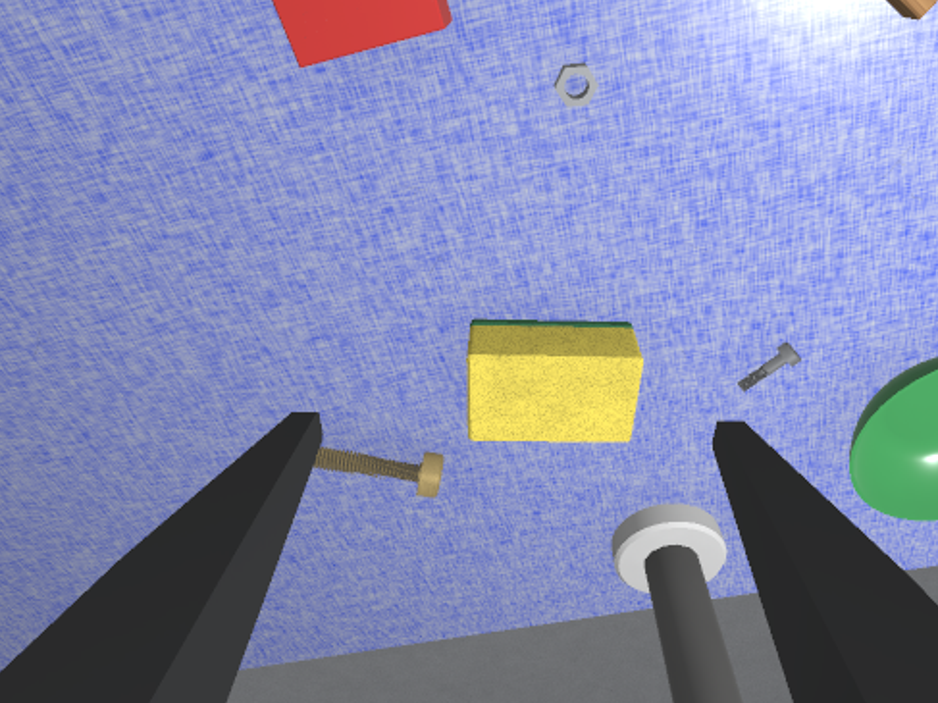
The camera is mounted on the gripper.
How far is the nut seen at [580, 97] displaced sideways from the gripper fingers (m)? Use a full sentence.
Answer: The side offset from the fingertips to the nut seen at [580, 97] works out to 0.029 m right.
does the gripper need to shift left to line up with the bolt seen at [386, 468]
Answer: yes
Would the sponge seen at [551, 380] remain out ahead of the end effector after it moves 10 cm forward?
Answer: yes
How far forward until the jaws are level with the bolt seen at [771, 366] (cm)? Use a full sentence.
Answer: In the pointing direction, the distance still to close between the jaws and the bolt seen at [771, 366] is 21.8 cm.
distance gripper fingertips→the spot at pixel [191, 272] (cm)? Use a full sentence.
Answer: The Euclidean distance from the gripper fingertips to the spot at pixel [191, 272] is 30.6 cm.
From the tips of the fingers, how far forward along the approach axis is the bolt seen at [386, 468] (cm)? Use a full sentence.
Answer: The bolt seen at [386, 468] lies ahead of the gripper tips, along the gripper axis, by 20.5 cm.
